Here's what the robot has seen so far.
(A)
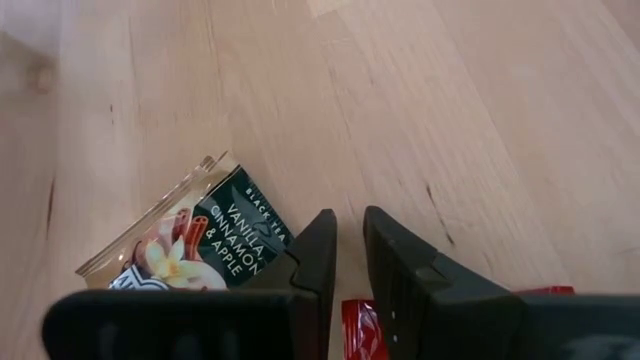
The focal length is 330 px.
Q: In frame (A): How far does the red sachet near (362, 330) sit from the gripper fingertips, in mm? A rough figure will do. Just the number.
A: 31
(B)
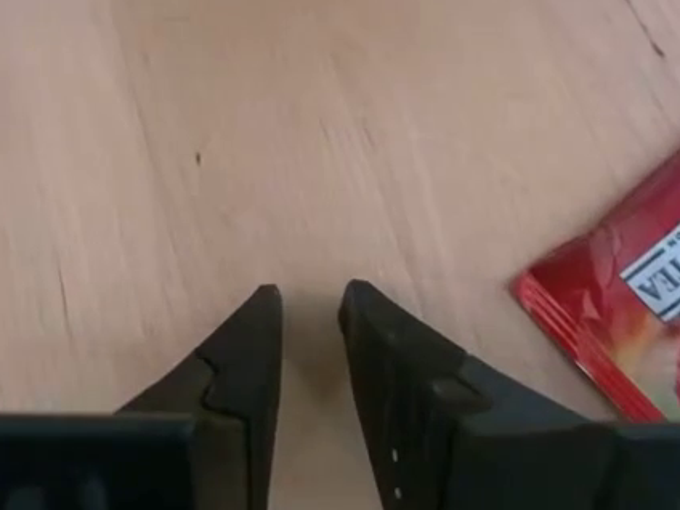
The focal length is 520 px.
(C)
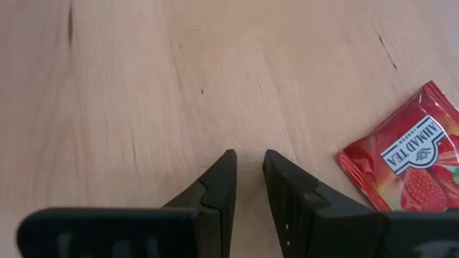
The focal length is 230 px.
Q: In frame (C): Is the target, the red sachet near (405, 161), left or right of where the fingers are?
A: right
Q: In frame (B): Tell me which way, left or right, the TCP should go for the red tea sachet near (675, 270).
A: right
